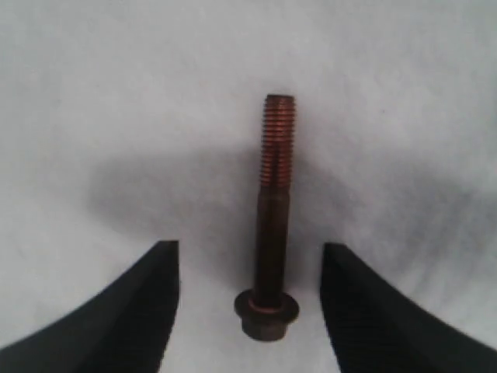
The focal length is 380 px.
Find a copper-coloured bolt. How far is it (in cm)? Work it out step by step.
Pixel: (273, 210)
Endpoints: (266, 98), (266, 340)
Span in pixels = 340 - 98 = 242 px
Actual span ≈ 7.0 cm
Distance from the camera = focal length * actual span / span in pixels = 380 * 7.0 / 242 = 11.0 cm
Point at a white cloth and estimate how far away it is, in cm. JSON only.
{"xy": [116, 93], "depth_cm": 12.3}
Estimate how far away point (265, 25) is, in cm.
10.7
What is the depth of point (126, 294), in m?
0.085
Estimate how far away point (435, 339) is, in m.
0.069
